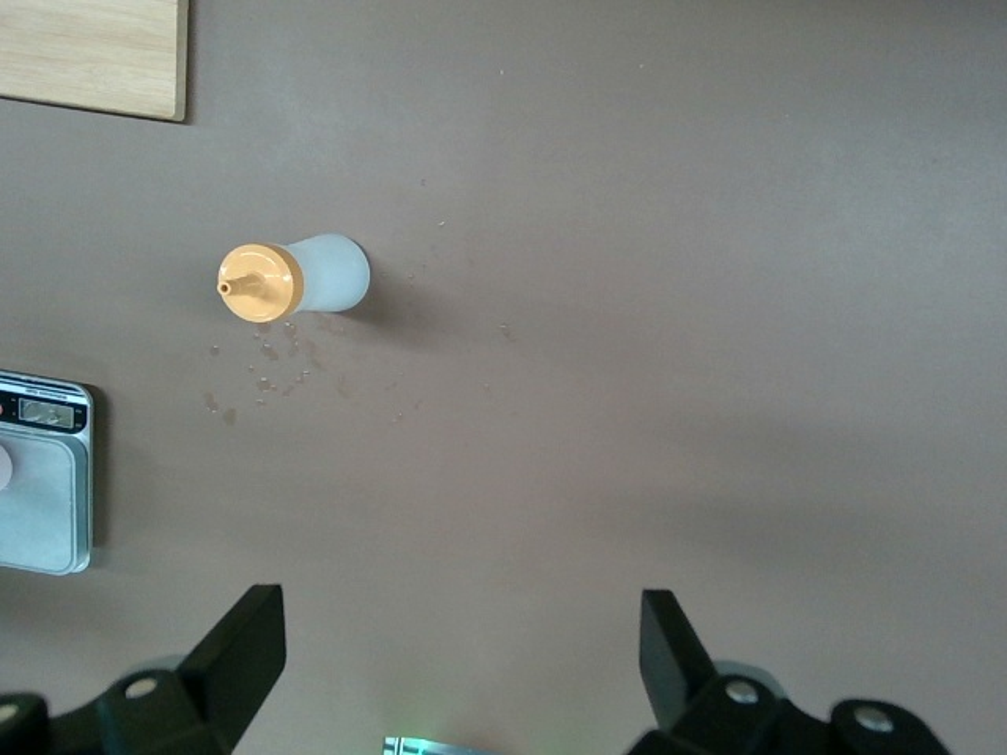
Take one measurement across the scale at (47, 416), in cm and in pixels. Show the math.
Physical size ≈ 20.0 cm
Edges: (47, 378), (47, 573)
Size in pixels = 573 - 378 = 195 px
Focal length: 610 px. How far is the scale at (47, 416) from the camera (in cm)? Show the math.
Distance = focal length * physical size / size in pixels = 610 * 20.0 / 195 = 62.6 cm
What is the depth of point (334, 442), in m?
0.603
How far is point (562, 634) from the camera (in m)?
0.630
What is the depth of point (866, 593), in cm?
59.8
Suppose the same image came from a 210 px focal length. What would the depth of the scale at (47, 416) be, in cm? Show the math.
Distance = focal length * physical size / size in pixels = 210 * 20.0 / 195 = 21.5 cm
